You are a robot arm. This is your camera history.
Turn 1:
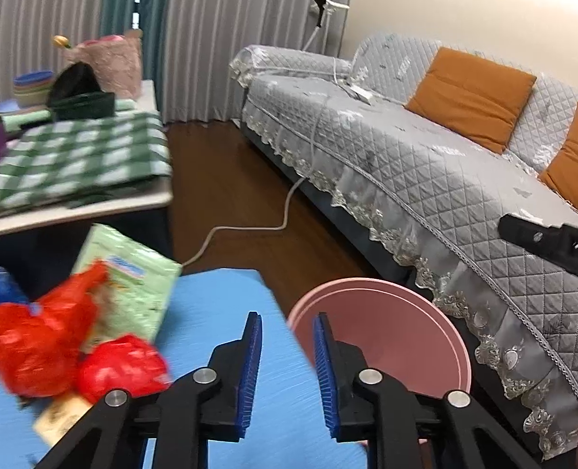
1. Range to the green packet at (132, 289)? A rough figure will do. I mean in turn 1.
23 cm
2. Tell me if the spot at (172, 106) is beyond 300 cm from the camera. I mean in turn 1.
No
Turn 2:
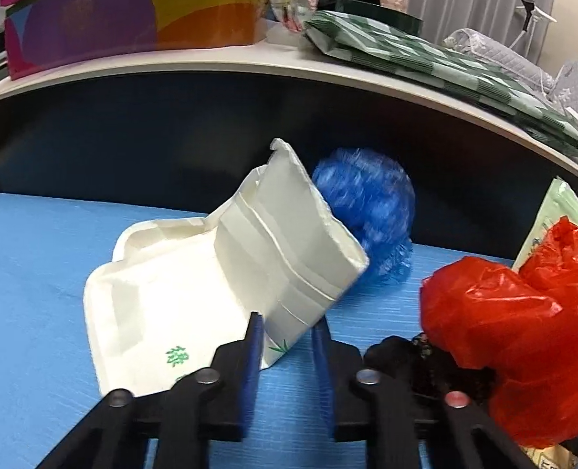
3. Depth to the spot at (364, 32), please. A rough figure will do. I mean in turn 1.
171 cm
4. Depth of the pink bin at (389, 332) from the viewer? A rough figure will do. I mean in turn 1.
44 cm
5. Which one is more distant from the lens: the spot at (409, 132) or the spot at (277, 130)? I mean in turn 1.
The spot at (277, 130)
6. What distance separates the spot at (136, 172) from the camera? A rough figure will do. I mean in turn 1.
25 cm
